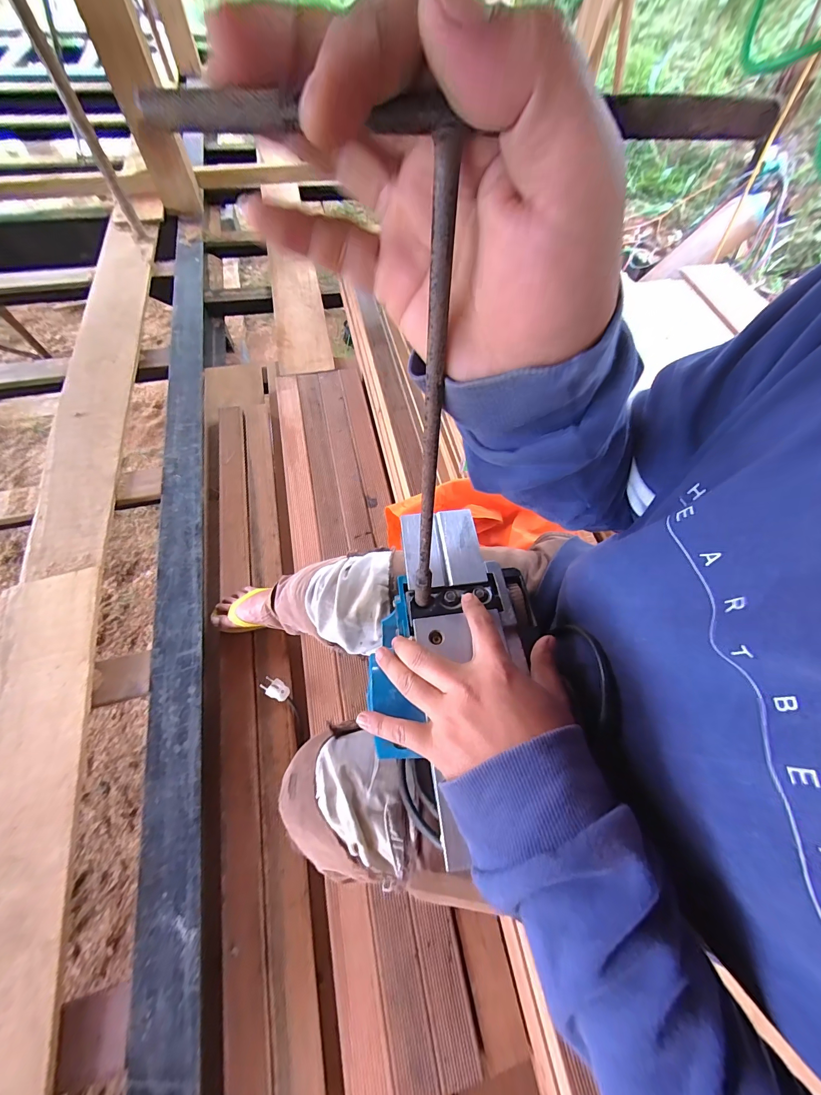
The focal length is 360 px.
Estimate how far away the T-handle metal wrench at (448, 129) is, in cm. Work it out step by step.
Edges: (139, 117), (778, 117)
Real span across the view: about 36.6 cm
Span in pixels = 778 - 139 = 639 px
Distance from the camera = focal length * real span / span in pixels = 360 * 36.6 / 639 = 20.6 cm
